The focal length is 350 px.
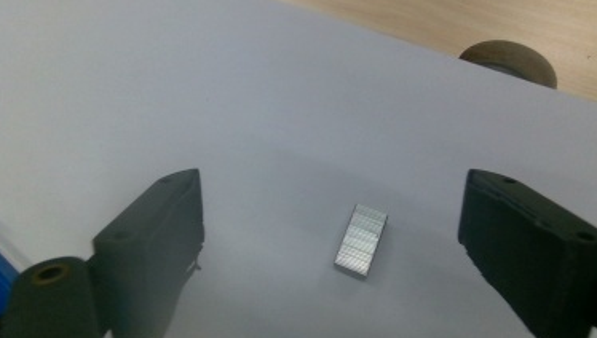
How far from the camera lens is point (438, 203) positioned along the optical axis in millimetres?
134

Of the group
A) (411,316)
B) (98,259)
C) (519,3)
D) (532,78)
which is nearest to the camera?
(98,259)

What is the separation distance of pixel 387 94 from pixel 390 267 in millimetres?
76

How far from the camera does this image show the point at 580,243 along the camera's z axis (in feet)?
0.20

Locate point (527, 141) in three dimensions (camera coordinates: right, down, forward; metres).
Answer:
(0.093, -0.011, 0.140)

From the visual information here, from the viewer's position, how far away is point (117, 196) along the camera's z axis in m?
0.15

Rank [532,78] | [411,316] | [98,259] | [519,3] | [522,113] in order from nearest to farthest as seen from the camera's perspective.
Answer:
[98,259] < [411,316] < [522,113] < [532,78] < [519,3]

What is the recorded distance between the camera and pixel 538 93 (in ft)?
0.49

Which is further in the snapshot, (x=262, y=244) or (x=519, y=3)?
(x=519, y=3)

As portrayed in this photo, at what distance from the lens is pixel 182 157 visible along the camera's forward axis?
0.16m

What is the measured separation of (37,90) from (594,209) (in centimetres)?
26.1

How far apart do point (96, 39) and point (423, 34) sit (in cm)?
18.7

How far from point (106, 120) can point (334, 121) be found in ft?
0.37

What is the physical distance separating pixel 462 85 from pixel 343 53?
0.186 feet

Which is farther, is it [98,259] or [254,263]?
[254,263]

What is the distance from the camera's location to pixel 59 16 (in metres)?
0.21

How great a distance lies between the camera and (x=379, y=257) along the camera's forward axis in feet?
0.42

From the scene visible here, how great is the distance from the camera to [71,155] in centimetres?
16.3

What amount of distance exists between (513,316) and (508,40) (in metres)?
0.15

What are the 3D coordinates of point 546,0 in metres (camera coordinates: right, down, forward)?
(0.144, -0.098, 0.198)

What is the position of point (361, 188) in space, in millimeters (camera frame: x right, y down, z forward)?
(25, 8, 140)

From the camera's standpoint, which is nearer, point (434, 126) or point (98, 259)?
point (98, 259)

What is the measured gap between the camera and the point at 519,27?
0.632 feet
